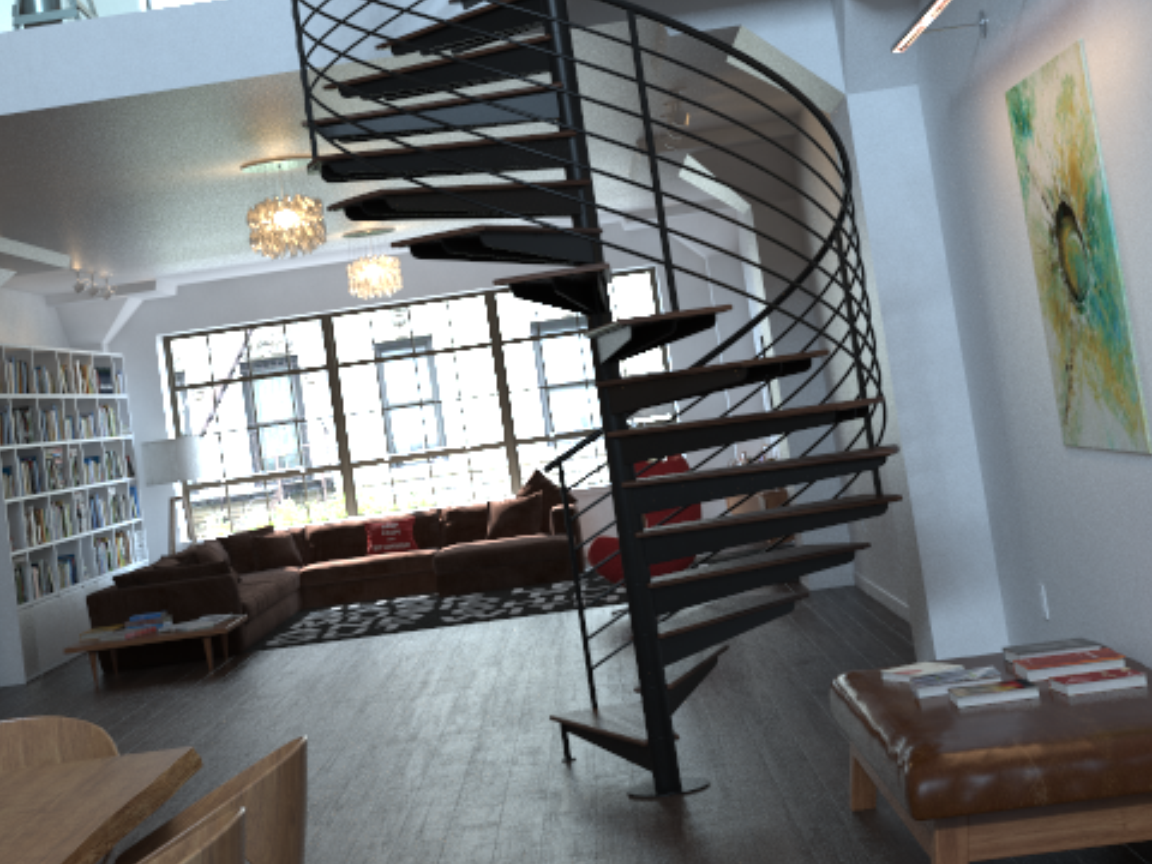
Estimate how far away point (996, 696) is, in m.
5.930
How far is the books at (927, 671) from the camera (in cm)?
653.3
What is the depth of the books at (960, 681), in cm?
621.3
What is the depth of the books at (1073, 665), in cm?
623.1
